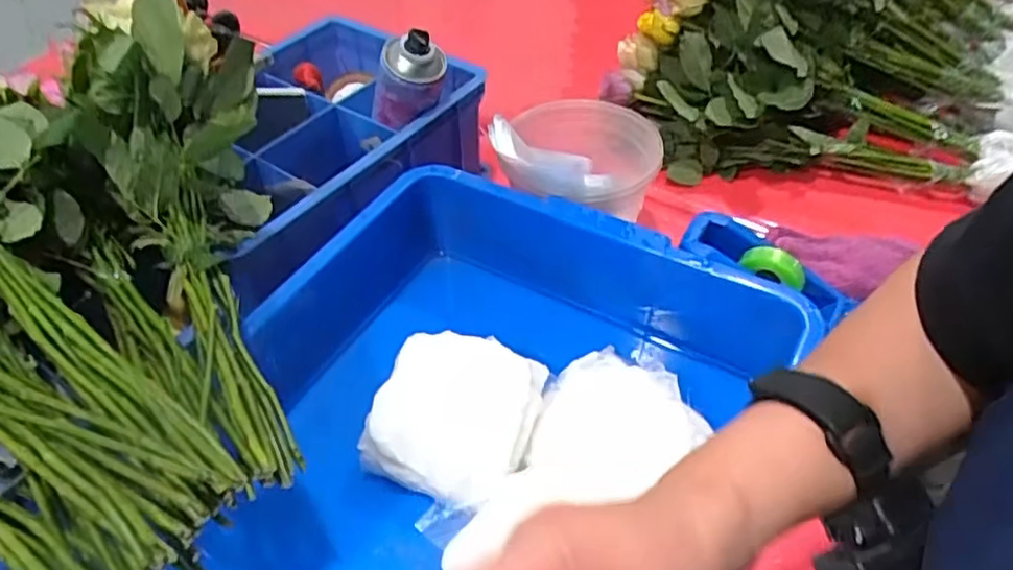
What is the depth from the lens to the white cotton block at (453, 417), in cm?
57.0
